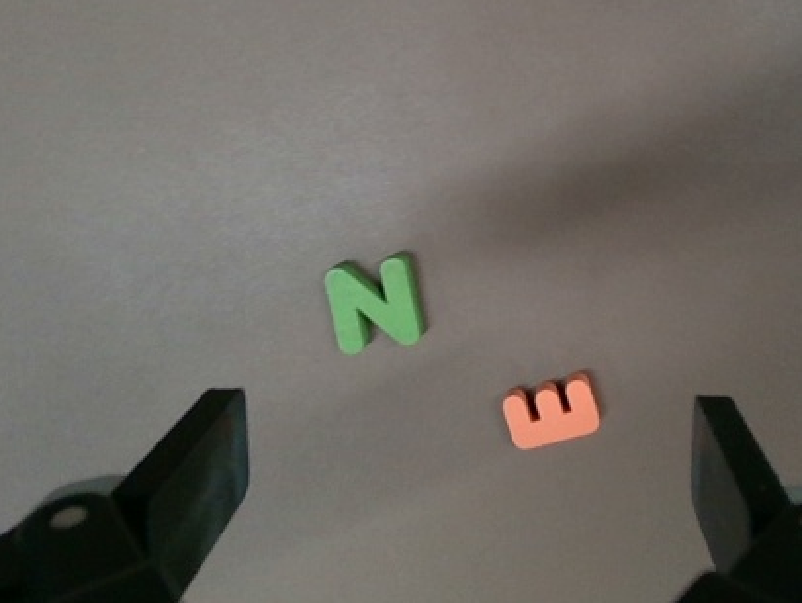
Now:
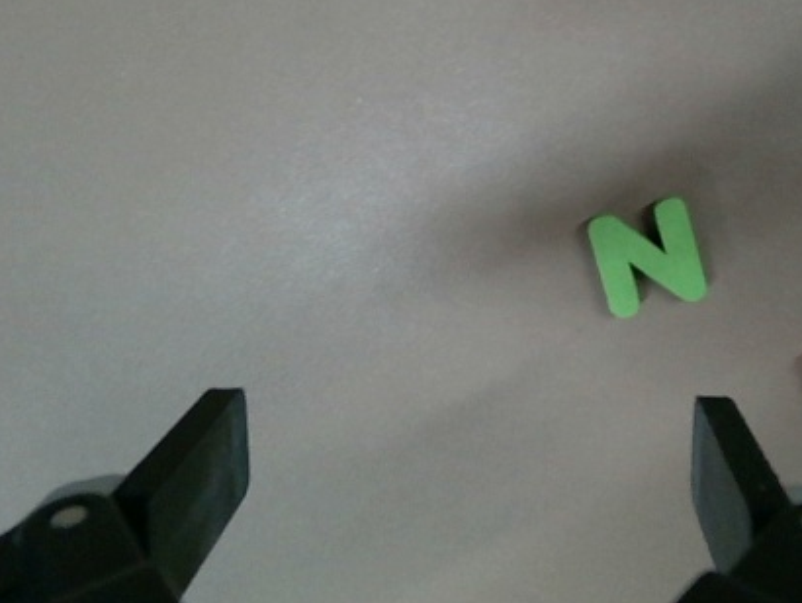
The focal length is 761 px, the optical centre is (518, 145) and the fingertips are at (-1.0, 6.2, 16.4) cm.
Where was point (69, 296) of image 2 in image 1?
out of view
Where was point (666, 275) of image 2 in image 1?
[386, 321]
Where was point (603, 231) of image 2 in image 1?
[336, 282]
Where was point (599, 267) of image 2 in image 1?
[332, 310]
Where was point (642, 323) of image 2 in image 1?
[365, 360]
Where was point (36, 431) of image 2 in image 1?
out of view
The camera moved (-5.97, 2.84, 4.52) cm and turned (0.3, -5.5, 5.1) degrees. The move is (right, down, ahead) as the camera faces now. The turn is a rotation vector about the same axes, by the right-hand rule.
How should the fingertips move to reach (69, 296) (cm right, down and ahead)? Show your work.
Match in image 1: out of view, so can't triangulate
Depth ≈ 26.0 cm
Right of the camera ≈ -15.5 cm
Down from the camera ≈ 5.2 cm
Offset = (right, down, depth) − fingertips = (-15.5, 5.2, 26.0) − (-1.0, 6.2, 16.4) = (-14.5, -1.0, 9.6) cm
Between the fingers? no
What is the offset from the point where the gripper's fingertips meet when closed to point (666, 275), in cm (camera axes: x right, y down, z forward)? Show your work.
Match in image 1: (386, 321)
Lens distortion: small
Without the rotation = (386, 321) rotated by (-0.3, 5.5, -5.1) degrees = (476, 331)
Parallax in x = 476 − 666 = -190 px
Pixels from centre = 476 − 518 = -42 px
Depth = (focal length × move right − pixels from centre × move ahead) ÷ parallax = (761 × (-5.97) − (-42) × 4.52) ÷ (-190) = (-4543.17 − (-189.84)) ÷ (-190) = -4353.33 ÷ (-190) = 22.9 cm
Right of the camera = (x − centre x) × depth ÷ focal length = (666 − 518) × 22.9 ÷ 761 = 4.5 cm
Down from the camera = (y − centre y) × depth ÷ focal length = (275 − 145) × 22.9 ÷ 761 = 3.9 cm
Offset = (right, down, depth) − fingertips = (4.5, 3.9, 22.9) − (-1.0, 6.2, 16.4) = (5.5, -2.3, 6.5) cm
Between the fingers? no
